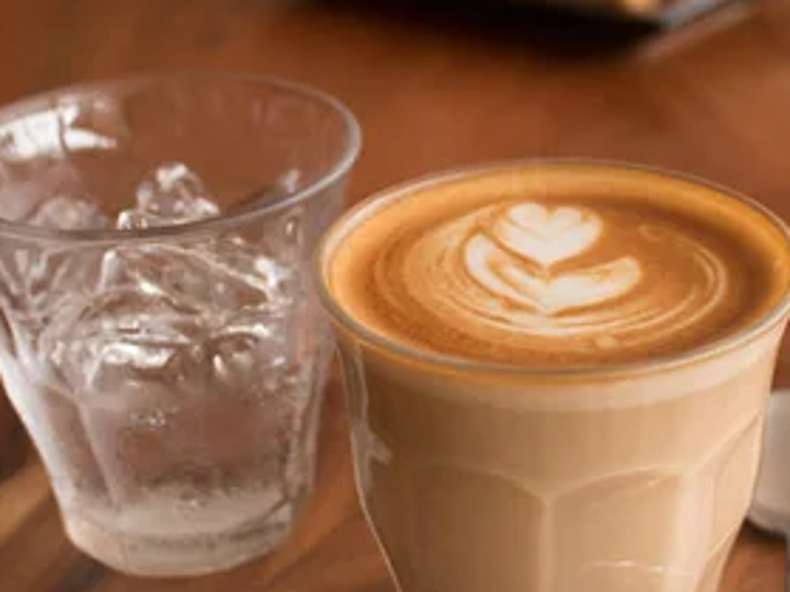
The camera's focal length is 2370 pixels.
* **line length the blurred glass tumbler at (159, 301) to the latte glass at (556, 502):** 102 millimeters
